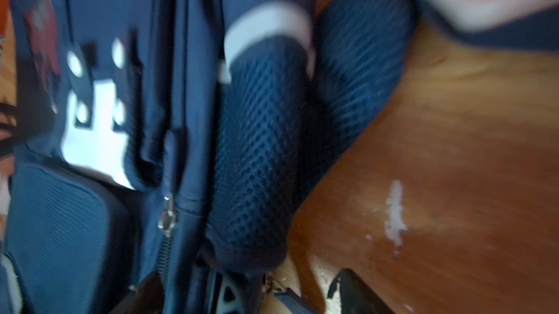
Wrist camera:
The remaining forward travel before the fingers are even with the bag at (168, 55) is 6.9 cm.
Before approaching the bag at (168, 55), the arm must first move 4.3 cm to the left and 7.6 cm up.
